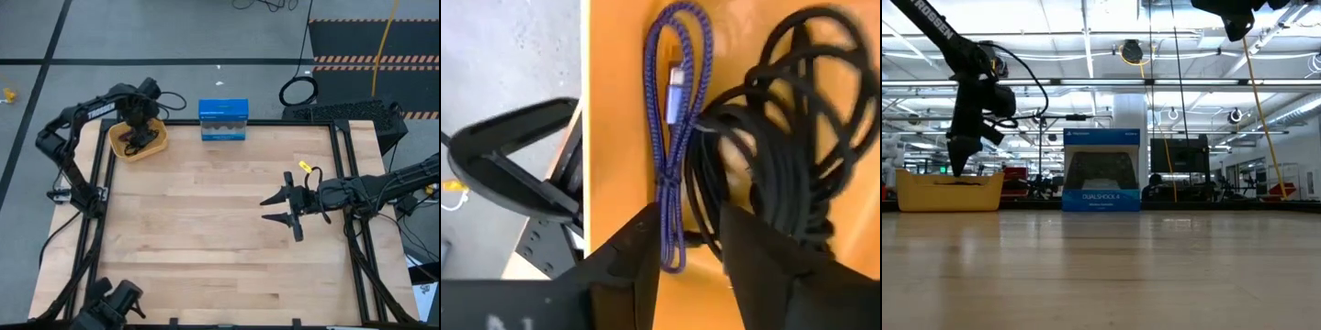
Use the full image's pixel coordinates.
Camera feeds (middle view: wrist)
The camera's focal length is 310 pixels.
Tell me how far into the scene the point at (565,167) sits, measured from the camera.
A) 0.142 m
B) 0.100 m
C) 0.201 m
C) 0.201 m
Does the point at (475,127) appear closer to the camera than the tray floor at (624,107) in this picture?
A) No
B) Yes
A) No
Check whether the point at (640,287) lies at a greater depth than the point at (781,69).
A) Yes
B) No
B) No
From the camera, how far is the point at (559,60)?
A) 0.697 m
B) 1.084 m
B) 1.084 m
Which is nearest the camera out of the point at (697,307) and the point at (669,81)?
A) the point at (669,81)
B) the point at (697,307)
A) the point at (669,81)
Estimate the real-world distance between the tray floor at (624,107) and the point at (559,60).
A) 0.601 m
B) 1.068 m
B) 1.068 m
